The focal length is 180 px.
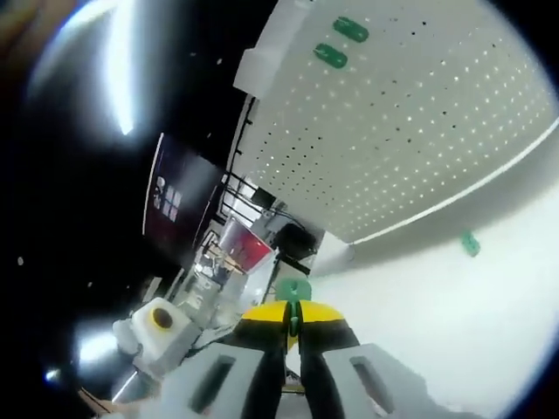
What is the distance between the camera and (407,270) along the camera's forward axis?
0.917 feet

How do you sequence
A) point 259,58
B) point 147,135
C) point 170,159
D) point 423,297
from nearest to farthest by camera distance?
point 423,297 < point 170,159 < point 147,135 < point 259,58

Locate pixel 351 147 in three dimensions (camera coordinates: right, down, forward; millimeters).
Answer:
(99, -109, 275)

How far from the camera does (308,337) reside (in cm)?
6.4

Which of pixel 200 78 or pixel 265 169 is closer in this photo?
pixel 265 169

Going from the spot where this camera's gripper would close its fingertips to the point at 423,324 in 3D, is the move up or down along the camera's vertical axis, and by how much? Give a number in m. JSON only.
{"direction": "down", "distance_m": 0.106}

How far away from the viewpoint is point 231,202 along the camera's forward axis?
21.852 feet

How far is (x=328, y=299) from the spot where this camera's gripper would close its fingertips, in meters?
0.366

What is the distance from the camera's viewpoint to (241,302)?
801mm

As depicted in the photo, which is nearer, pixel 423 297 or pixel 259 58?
pixel 423 297

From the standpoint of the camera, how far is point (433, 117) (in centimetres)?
17.1

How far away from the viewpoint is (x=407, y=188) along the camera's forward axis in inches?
11.23

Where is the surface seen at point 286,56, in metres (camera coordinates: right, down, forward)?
(-0.005, -0.223, 0.190)

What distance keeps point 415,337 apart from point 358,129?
326mm

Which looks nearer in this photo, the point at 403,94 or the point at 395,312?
the point at 403,94

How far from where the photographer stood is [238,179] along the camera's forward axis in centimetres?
590.2

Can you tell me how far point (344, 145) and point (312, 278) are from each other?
462 millimetres

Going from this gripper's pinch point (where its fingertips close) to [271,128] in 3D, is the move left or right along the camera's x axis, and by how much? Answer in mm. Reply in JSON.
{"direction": "left", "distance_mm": 46}

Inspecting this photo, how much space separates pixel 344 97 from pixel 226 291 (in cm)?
476.4

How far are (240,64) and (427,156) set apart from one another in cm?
317.9

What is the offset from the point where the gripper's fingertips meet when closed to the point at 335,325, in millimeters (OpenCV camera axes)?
(9, -4, -55)

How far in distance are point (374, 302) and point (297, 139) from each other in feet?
1.110

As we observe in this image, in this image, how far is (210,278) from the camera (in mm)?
5226

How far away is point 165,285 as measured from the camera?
5034mm

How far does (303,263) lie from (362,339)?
2560mm

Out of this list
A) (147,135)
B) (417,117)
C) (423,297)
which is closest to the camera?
(417,117)

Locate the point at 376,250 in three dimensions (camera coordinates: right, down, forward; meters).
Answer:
(0.201, 0.084, 0.399)
